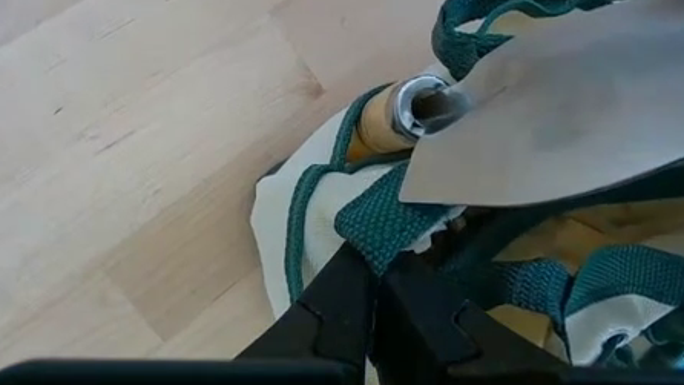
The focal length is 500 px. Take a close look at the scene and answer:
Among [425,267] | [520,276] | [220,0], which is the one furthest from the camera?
[220,0]

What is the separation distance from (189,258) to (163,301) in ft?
0.07

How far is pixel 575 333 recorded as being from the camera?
11.9cm

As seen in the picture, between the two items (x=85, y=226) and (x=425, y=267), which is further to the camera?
(x=85, y=226)

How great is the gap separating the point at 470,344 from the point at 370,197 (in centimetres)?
4.4

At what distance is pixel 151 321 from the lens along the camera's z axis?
0.713 feet

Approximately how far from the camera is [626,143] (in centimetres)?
8.9

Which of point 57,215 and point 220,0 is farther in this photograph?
point 220,0

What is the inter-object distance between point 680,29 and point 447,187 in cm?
5.1

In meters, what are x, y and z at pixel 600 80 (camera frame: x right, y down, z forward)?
(0.048, -0.021, 0.095)

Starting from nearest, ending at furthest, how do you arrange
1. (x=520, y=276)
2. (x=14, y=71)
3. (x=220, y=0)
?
(x=520, y=276) < (x=14, y=71) < (x=220, y=0)

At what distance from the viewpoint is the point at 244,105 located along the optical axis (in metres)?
0.23

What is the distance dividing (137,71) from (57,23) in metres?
0.04

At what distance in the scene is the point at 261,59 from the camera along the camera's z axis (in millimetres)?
236

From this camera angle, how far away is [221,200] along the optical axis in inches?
9.01

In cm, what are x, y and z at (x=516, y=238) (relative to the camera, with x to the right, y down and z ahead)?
(4.2, 1.1, 12.2)

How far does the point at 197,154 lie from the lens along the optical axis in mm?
225

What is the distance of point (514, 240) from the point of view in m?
0.12

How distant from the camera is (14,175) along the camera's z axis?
0.649 ft

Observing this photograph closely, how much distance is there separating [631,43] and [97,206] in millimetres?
200

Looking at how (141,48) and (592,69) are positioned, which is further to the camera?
(141,48)

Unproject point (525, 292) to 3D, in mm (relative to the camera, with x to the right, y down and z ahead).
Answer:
(41, 23, 115)

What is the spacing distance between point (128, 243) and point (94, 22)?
0.322ft
